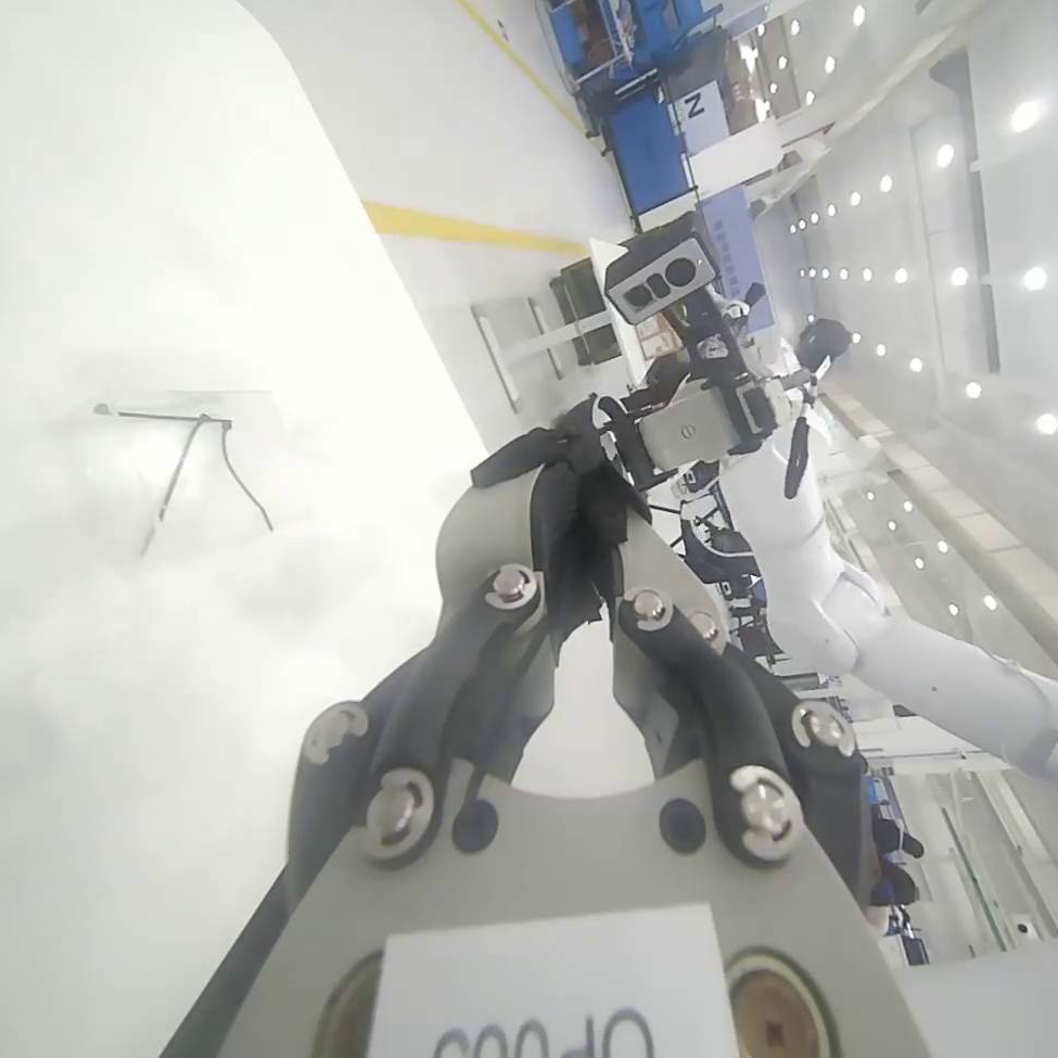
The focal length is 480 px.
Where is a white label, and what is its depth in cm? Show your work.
Location: (549, 981)
Opposite edges: (377, 980), (725, 980)
Apparent span = 725 − 377 = 348 px
Real span ≈ 3.3 cm
Distance from the camera = focal length × real span / apparent span = 480 × 3.3 / 348 = 4.6 cm
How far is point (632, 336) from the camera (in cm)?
197.4
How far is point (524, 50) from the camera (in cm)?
363.8
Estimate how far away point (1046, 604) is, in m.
4.655
